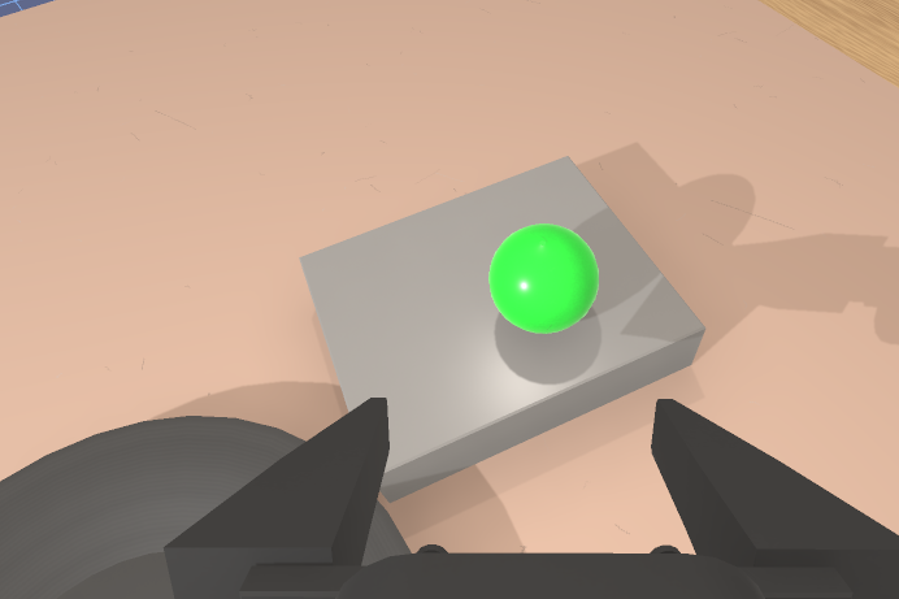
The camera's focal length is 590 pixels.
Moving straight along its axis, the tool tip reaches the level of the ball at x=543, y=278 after 2.3 inches.
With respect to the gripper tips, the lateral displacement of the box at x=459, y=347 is 0.7 inches to the left.
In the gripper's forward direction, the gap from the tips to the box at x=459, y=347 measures 3.0 inches.
